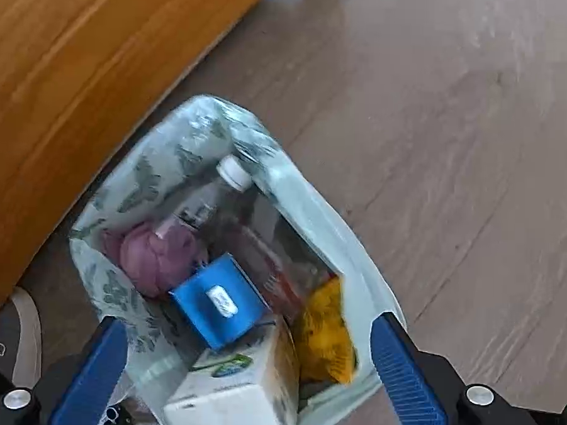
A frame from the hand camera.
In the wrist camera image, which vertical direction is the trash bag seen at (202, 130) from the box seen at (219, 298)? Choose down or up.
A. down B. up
B.
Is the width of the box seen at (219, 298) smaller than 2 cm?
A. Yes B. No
B.
